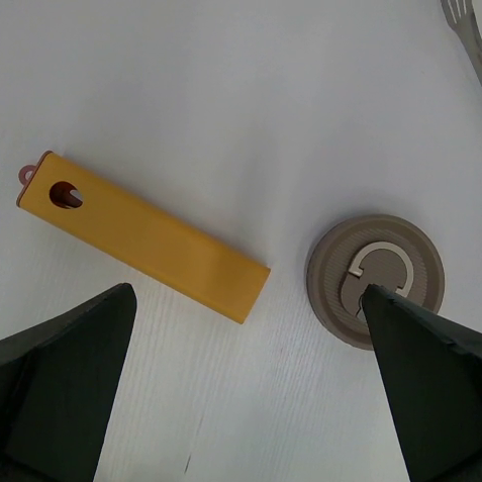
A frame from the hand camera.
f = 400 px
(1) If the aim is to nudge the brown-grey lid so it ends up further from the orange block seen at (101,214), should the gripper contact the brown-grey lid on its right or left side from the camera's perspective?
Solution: left
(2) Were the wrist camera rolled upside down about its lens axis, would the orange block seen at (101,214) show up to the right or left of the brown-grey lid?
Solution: right
